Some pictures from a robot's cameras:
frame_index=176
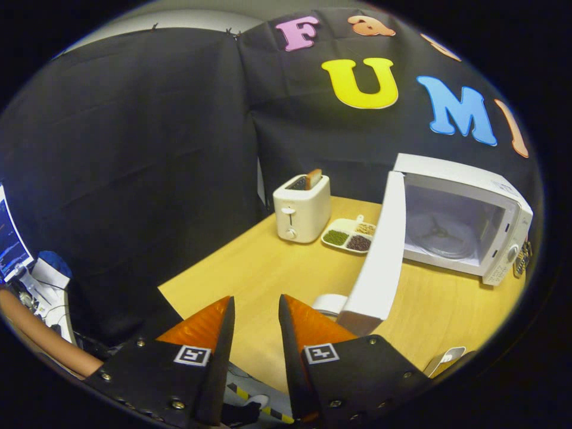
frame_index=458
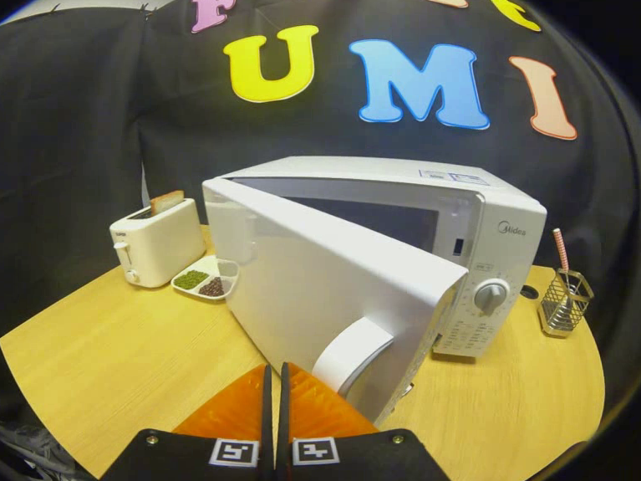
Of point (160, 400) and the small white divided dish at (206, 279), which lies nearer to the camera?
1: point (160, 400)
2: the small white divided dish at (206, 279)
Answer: 1: point (160, 400)
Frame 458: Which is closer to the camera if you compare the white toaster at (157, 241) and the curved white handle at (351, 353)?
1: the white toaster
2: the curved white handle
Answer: 2: the curved white handle
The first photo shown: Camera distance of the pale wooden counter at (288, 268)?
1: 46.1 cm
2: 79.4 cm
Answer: 1: 46.1 cm
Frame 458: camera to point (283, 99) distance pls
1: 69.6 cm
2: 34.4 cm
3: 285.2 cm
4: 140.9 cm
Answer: 1: 69.6 cm
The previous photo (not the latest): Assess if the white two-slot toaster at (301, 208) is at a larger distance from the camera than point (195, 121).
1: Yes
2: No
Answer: 2: No
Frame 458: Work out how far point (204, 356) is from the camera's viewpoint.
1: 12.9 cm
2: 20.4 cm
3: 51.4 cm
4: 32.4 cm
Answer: 4: 32.4 cm
